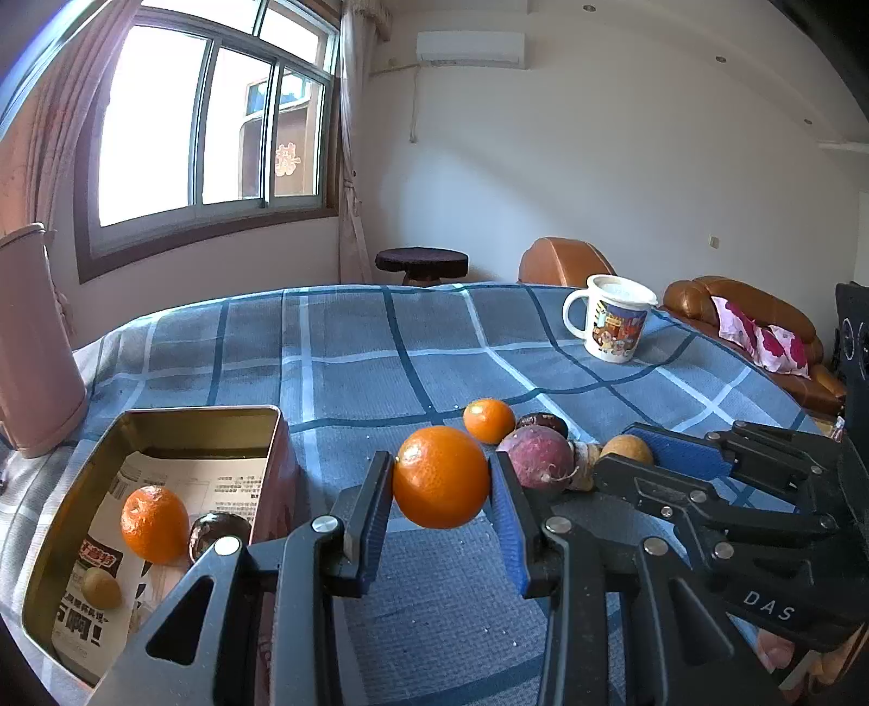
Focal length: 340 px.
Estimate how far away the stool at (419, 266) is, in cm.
218.6
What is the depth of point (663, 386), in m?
0.343
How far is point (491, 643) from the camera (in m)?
0.118
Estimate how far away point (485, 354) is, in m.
0.385
